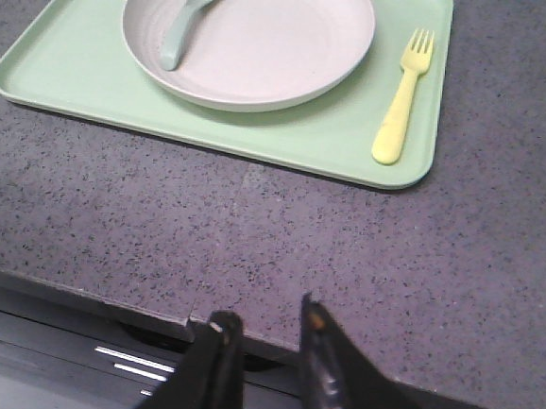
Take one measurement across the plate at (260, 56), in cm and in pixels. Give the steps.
Actual size: about 19.4 cm
Opposite edges: (133, 56), (364, 56)
Size in the image = 364 - 133 = 231 px
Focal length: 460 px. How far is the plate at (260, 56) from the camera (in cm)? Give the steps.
Depth = focal length * actual size / size in the image = 460 * 19.4 / 231 = 38.6 cm
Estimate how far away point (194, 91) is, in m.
0.402
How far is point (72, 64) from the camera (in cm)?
42.2
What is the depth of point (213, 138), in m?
0.377
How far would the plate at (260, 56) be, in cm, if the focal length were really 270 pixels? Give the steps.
Depth = focal length * actual size / size in the image = 270 * 19.4 / 231 = 22.7 cm
